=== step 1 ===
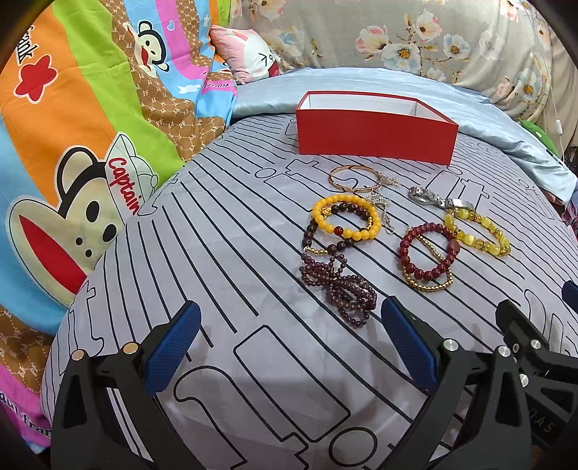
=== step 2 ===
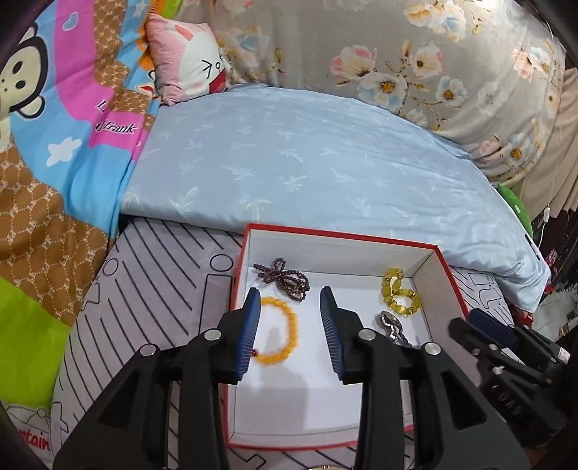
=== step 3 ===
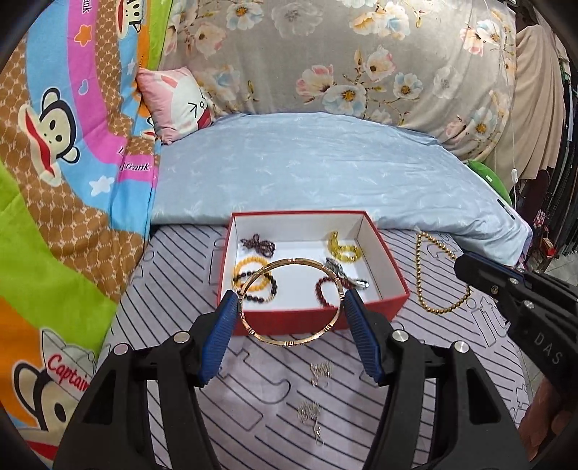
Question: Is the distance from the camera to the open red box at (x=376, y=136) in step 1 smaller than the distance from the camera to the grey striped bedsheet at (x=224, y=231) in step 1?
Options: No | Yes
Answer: No

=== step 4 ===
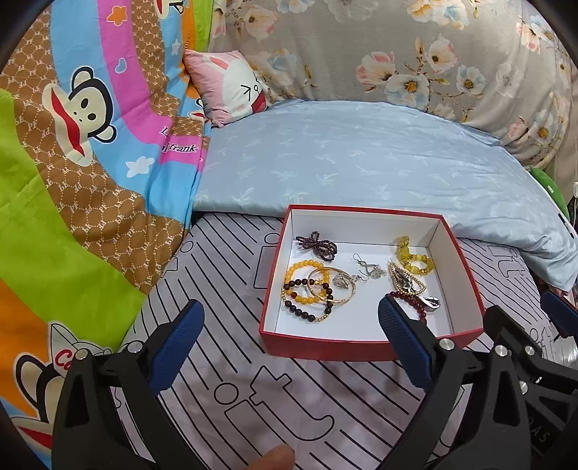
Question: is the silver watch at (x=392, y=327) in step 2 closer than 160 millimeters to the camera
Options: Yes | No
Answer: No

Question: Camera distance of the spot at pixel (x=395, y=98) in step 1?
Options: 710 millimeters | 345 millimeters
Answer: 345 millimeters

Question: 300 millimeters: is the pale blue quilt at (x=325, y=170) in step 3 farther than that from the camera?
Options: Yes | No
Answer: Yes

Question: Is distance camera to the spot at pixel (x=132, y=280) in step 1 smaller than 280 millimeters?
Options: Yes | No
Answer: Yes

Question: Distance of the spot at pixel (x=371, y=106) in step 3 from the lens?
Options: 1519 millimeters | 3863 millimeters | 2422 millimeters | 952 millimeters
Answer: 952 millimeters

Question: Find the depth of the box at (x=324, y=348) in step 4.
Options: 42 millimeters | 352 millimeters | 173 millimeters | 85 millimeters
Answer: 173 millimeters

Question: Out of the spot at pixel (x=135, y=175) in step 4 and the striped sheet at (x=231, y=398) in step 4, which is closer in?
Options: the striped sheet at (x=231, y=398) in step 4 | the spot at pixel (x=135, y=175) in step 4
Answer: the striped sheet at (x=231, y=398) in step 4

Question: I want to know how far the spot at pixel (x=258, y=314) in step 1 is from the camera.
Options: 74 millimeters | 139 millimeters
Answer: 139 millimeters

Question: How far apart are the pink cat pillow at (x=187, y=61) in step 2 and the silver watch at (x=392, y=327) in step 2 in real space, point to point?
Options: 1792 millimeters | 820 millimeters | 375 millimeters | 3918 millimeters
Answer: 820 millimeters

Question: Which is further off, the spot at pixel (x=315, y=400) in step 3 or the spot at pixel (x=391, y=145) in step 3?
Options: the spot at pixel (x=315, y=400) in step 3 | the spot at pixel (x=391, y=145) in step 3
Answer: the spot at pixel (x=391, y=145) in step 3

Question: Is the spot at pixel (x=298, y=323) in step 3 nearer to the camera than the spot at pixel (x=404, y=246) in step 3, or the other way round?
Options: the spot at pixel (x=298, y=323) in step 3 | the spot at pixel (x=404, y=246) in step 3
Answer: the spot at pixel (x=298, y=323) in step 3

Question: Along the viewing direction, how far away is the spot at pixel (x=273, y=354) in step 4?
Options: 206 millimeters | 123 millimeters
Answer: 206 millimeters

